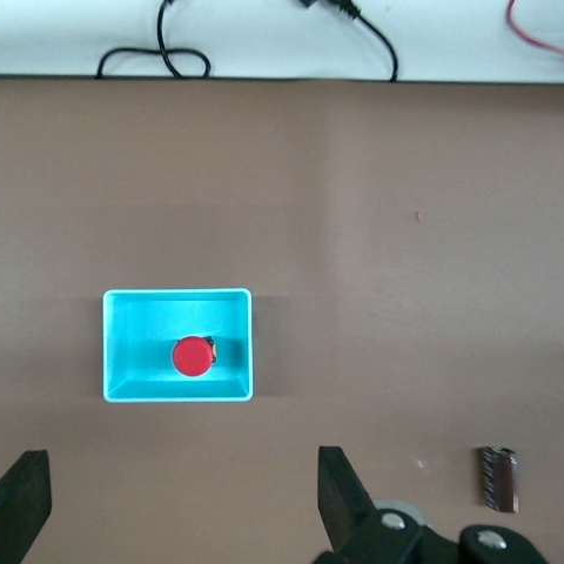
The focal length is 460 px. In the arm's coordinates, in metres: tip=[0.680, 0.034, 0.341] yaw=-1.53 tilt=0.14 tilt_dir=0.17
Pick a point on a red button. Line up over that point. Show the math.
Red button: at (194, 351)
Spot straight below the gripper: (210, 366)
Gap right in the picture ≈ -0.014 m
Gap up in the picture ≈ 0.015 m
Picture right, in the arm's axes = (cos(yaw), sin(yaw)) = (cos(-1.53), sin(-1.53)) = (0.041, -0.999)
Picture up, in the arm's axes = (-sin(yaw), cos(yaw)) = (0.999, 0.041)
Move = gap right × picture right + gap up × picture up = -0.014 × (0.041, -0.999) + 0.015 × (0.999, 0.041) = (0.014, 0.015) m
Goal = tip + move = (0.680, 0.034) + (0.014, 0.015) = (0.694, 0.049) m
Distance to move = √(0.014² + 0.015²) = 0.021 m
Lined up before the move (within 0.02 m)? 0.021 ≥ 0.02, so no
